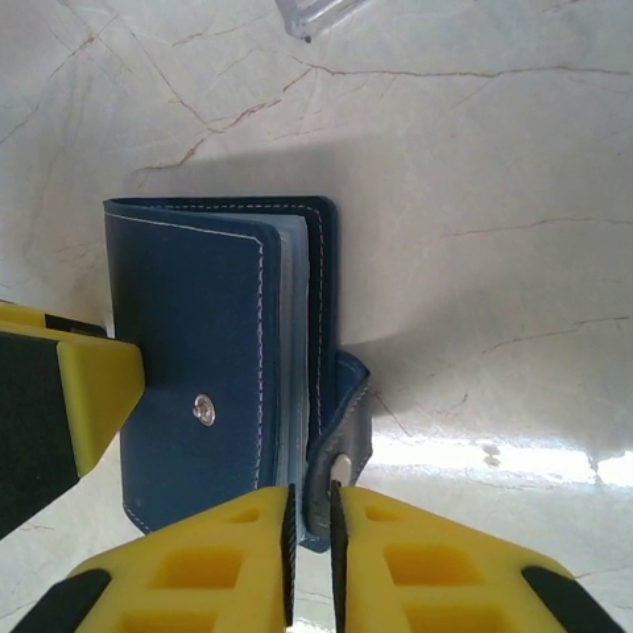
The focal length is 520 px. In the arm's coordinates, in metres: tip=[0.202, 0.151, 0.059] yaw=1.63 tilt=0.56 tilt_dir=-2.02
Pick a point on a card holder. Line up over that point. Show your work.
Card holder: at (194, 263)
Going straight down, the gripper lands at: (406, 415)
Gap right in the image ≈ -0.050 m
Gap up in the image ≈ 0.041 m
Image right, in the arm's axes = (cos(yaw), sin(yaw)) = (cos(1.63), sin(1.63)) = (-0.059, 0.998)
Image up, in the arm's axes = (-sin(yaw), cos(yaw)) = (-0.998, -0.059)
Move = gap right × image right + gap up × image up = -0.050 × (-0.059, 0.998) + 0.041 × (-0.998, -0.059) = (-0.038, -0.052) m
Target = tip + move = (0.202, 0.151) + (-0.038, -0.052) = (0.164, 0.099) m
Distance to move = √((-0.038)² + (-0.052)²) = 0.064 m
Lined up before the move (within 0.02 m)? 0.064 ≥ 0.02, so no
